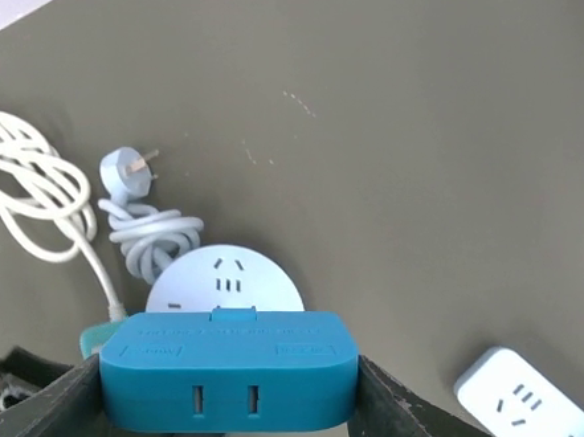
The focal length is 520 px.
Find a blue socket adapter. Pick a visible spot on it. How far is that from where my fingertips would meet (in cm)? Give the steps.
Where the fingertips would meet: at (231, 365), depth ≈ 14.9 cm
Blue socket adapter: at (225, 370), depth ≈ 12.0 cm
Forward = object depth − fingertip depth = 12.0 − 14.9 = -2.9 cm
Right of the fingertips ≈ -0.1 cm
Down from the fingertips ≈ -0.3 cm
Total distance = √(forward² + right² + down²) = √((-2.9)² + (-0.1)² + (-0.3)²) = 2.9 cm
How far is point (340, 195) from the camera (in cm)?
35.3
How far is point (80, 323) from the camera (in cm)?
39.6
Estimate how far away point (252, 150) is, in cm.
36.7
